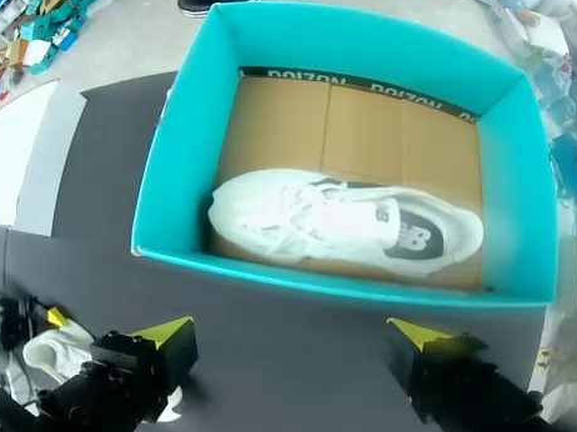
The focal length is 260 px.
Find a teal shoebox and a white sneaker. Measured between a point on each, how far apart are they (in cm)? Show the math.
Teal shoebox: pixel (359, 44), depth ≈ 25.9 cm
White sneaker: pixel (286, 215), depth ≈ 24.1 cm
Difference across the image ≈ 23.0 cm
Depth difference = 25.9 - 24.1 = 1.8 cm
Distance = √(difference across the image² + depth difference²) = √(23.0² + 1.8²) = 23.1 cm
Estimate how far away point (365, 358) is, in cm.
31.1
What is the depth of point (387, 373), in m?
0.307
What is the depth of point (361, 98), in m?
0.350
